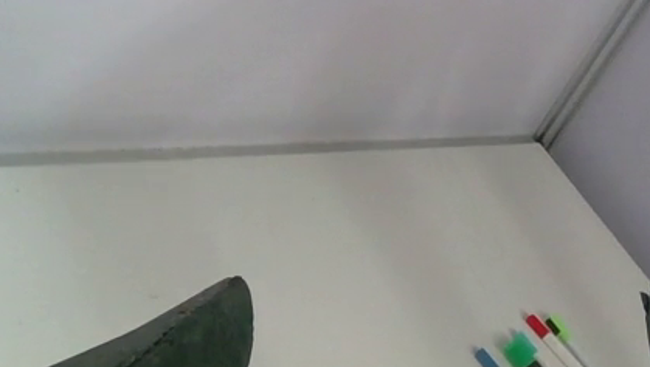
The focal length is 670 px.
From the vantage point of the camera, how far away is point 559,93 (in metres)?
1.03

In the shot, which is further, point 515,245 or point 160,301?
point 515,245

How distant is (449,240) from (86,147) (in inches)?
16.36

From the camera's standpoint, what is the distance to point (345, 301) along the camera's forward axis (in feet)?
2.31

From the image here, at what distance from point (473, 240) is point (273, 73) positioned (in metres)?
0.32

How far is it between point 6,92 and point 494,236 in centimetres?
55.6

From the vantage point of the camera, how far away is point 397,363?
0.67 meters

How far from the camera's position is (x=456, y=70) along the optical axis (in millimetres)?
892

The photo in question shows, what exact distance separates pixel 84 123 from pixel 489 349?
1.578 ft

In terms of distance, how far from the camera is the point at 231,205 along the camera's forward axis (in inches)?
29.83

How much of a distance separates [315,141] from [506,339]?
0.35 m

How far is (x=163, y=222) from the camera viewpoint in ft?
2.34

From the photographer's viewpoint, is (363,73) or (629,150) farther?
(629,150)

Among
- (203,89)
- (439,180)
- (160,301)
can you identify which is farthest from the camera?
(439,180)

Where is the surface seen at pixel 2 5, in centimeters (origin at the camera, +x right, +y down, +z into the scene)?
(-26.0, -14.7, 61.6)

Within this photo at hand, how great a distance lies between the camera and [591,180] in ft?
3.37

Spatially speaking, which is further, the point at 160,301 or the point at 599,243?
the point at 599,243

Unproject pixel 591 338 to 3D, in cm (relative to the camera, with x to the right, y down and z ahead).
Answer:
(32.6, 19.1, 76.9)

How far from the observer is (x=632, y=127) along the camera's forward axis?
953mm

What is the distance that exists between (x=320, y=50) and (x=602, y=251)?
0.49 meters

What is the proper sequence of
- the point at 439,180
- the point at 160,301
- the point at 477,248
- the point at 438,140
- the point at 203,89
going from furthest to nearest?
the point at 438,140, the point at 439,180, the point at 477,248, the point at 203,89, the point at 160,301

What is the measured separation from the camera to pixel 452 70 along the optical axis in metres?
0.89

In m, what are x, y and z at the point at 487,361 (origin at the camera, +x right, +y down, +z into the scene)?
(0.175, 0.192, 0.693)
